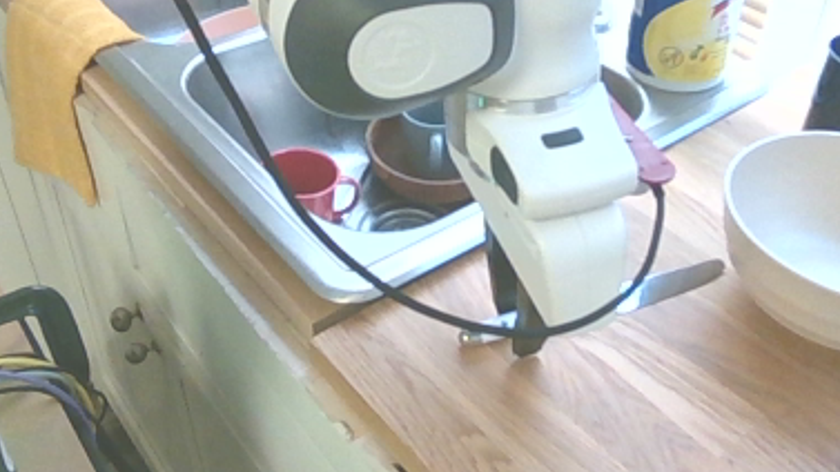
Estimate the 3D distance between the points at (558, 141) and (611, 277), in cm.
7.7
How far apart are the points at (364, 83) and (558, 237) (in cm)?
13.1
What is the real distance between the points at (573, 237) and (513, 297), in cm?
19.2
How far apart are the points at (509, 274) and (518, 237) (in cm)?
11.8
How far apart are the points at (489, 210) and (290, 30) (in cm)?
21.3
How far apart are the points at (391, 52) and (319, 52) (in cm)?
3.2
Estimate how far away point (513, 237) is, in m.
0.514
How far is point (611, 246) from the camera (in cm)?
45.3
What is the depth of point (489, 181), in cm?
54.3
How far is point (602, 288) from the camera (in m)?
0.462
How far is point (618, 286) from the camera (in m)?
0.464
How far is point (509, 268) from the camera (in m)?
0.613
